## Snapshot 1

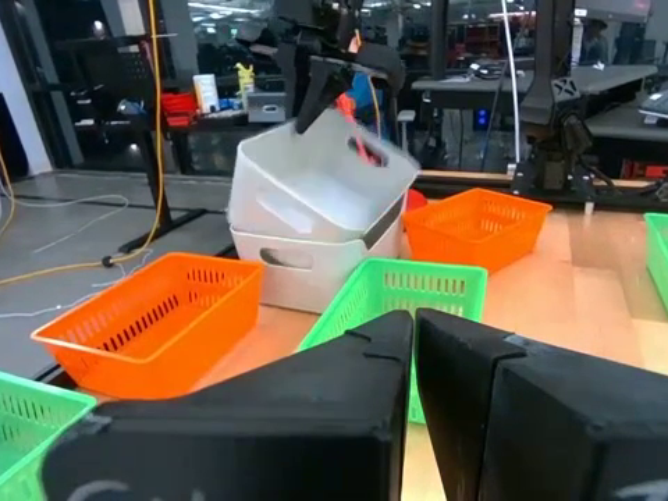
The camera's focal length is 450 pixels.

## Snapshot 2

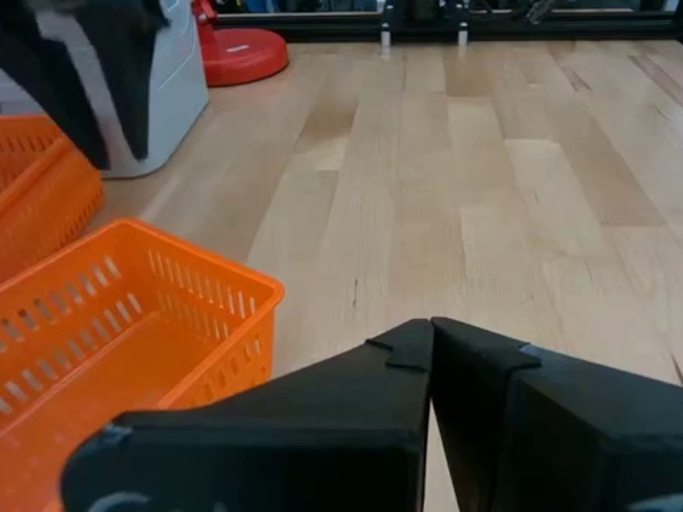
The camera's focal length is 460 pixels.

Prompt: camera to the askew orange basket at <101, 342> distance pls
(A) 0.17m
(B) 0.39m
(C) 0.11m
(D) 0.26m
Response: (D)

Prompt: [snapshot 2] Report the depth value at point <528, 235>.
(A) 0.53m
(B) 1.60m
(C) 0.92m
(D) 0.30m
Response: (D)

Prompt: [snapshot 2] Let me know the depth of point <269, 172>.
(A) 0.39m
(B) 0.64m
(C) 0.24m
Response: (A)

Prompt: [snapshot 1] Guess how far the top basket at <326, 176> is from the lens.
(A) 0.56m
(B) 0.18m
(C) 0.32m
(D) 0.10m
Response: (A)

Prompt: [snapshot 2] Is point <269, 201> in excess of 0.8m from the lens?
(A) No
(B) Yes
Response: (A)

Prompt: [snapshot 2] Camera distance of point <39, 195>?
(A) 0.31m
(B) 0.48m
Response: (A)

